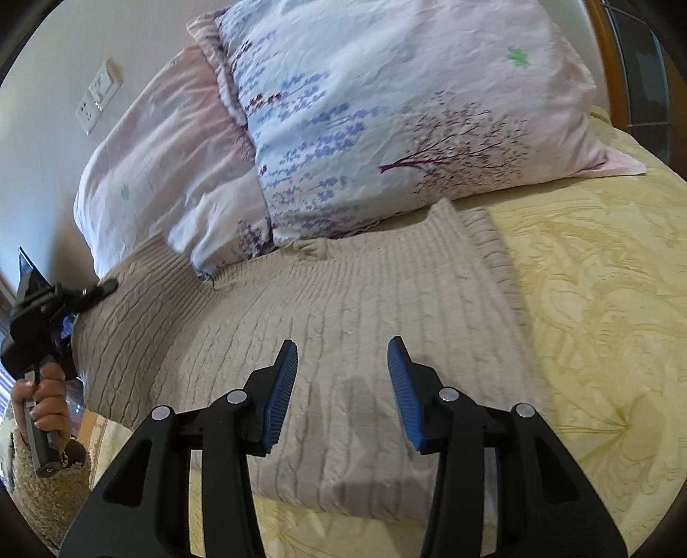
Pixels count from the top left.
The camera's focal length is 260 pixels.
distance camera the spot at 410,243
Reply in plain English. Relative to the camera, the spot at 410,243 sits at a depth of 20.3 centimeters.
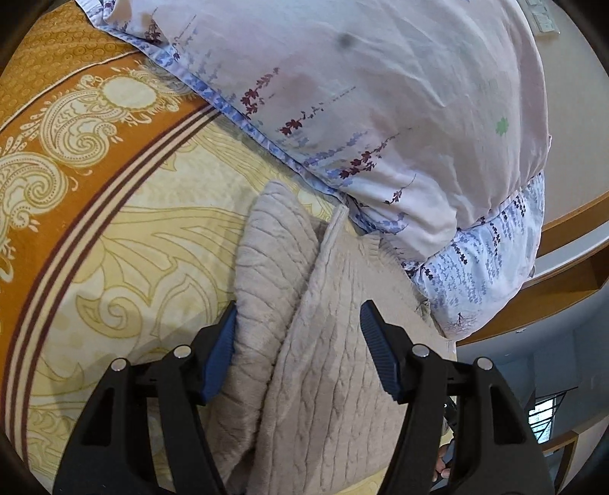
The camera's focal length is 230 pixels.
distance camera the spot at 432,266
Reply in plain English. Relative to the camera, the spot at 432,266 sits at a depth of 33.1 centimeters.
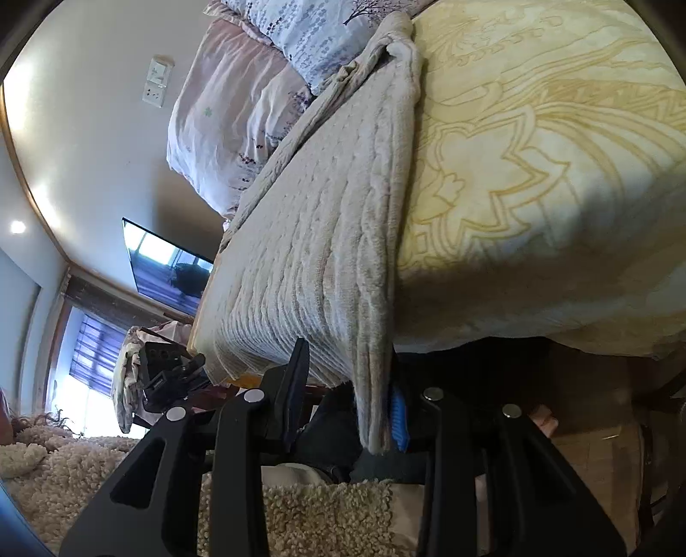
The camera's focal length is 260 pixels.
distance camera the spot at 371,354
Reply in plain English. Relative to the camera, the spot at 371,354 sits at a depth of 9.1 centimeters.
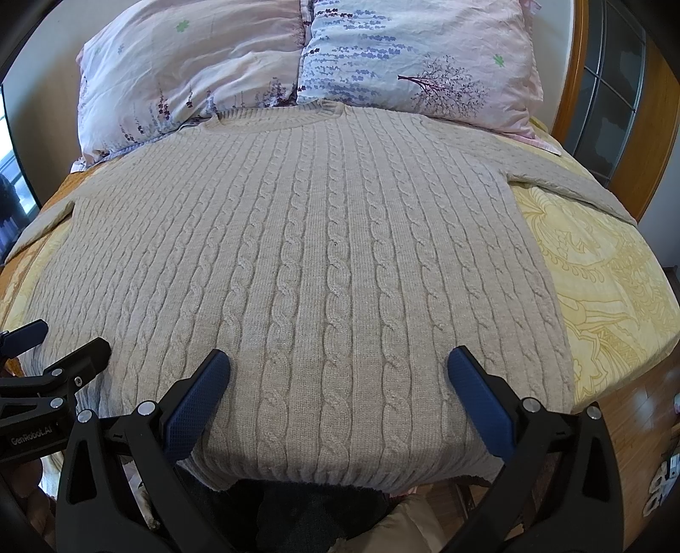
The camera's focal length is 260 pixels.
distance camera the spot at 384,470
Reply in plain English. Relative to the camera, the spot at 384,470 sits at a depth of 8.1 centimeters.
